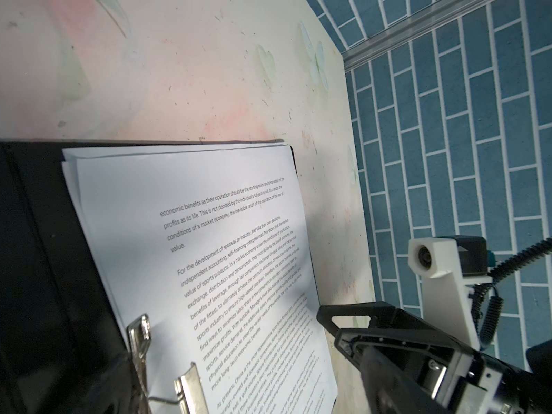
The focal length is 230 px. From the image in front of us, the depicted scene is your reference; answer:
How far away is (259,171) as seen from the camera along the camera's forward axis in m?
0.213

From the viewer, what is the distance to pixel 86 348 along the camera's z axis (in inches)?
3.17

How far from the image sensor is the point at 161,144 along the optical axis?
0.428 feet

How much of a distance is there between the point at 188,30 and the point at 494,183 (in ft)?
2.101

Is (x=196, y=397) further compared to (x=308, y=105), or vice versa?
(x=308, y=105)

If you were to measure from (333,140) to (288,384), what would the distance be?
1.213 feet

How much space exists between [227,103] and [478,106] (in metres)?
0.591

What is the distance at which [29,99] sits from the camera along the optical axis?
80 millimetres

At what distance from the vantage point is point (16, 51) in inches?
3.13

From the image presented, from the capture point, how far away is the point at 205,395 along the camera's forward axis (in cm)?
12.7

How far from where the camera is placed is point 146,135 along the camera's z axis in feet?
0.398

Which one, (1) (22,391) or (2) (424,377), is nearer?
(1) (22,391)

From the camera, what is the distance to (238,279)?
170mm

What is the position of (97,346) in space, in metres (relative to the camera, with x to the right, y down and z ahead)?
(-0.075, 0.054, 0.084)

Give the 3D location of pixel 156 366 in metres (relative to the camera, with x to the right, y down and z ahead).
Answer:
(-0.060, 0.075, 0.104)

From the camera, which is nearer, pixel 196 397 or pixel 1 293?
pixel 1 293

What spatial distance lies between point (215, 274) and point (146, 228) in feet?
0.183

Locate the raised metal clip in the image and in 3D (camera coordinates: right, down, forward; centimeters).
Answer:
(189,390), at (-4.9, 9.7, 11.8)
